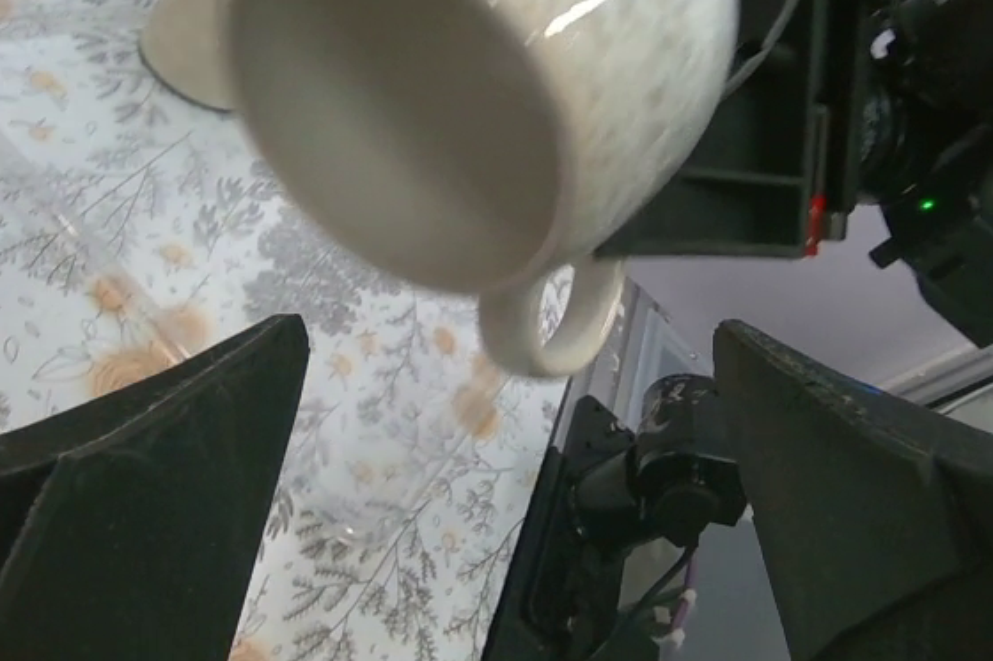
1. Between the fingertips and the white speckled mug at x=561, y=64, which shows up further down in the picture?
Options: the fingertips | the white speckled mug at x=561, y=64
the fingertips
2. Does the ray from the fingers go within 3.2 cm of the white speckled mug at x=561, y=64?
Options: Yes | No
No
